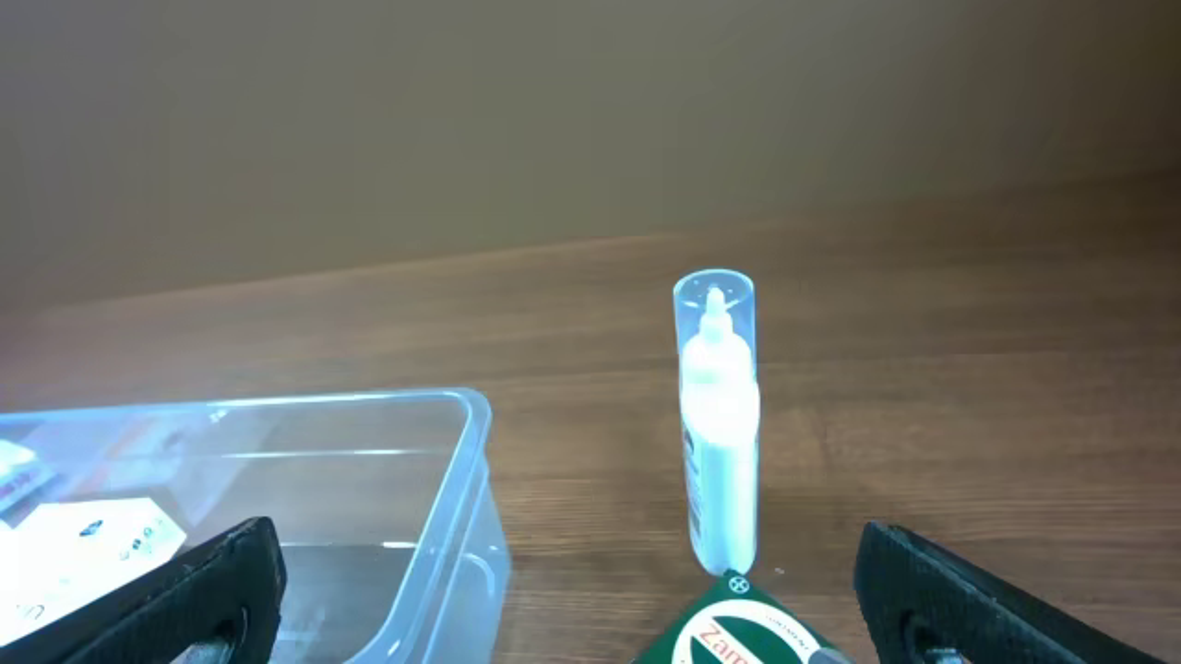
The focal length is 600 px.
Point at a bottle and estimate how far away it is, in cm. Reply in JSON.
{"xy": [724, 489], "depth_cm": 23.3}
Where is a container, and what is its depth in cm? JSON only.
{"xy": [358, 467], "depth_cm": 29.8}
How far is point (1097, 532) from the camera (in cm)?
26.1
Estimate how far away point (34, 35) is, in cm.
54.5
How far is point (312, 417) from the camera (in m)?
0.281
